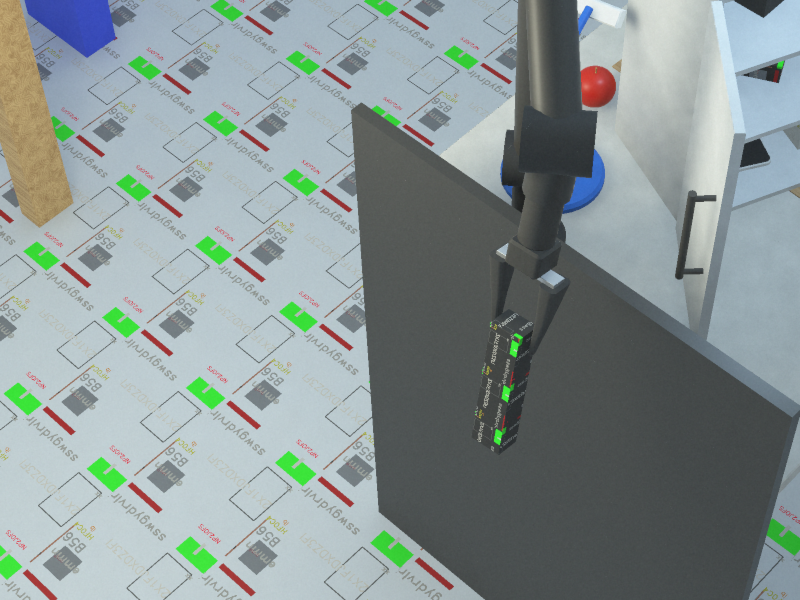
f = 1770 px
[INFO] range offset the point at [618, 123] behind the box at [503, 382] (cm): 43
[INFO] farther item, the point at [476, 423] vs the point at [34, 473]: point at [34, 473]
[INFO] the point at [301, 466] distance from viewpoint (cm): 331
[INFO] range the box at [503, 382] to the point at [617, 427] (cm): 27
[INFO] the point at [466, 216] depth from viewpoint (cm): 235
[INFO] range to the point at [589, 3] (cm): 243
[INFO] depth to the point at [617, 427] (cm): 240
